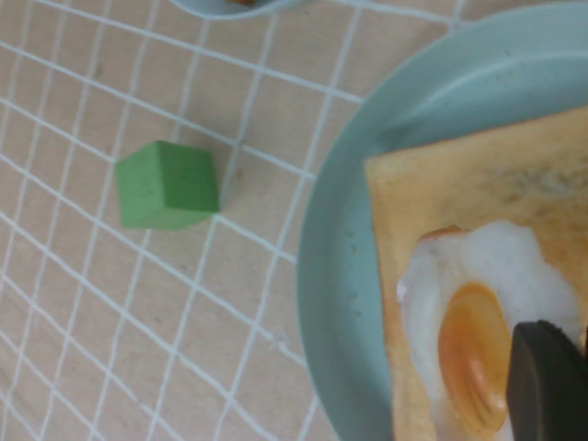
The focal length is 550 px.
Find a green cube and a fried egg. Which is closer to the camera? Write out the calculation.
Green cube: at (166, 176), depth ≈ 26.9 cm
Fried egg: at (479, 285), depth ≈ 14.1 cm
Comparison: 14.1 < 26.9
Answer: fried egg
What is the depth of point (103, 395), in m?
0.342
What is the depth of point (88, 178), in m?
0.361
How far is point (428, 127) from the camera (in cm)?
22.3
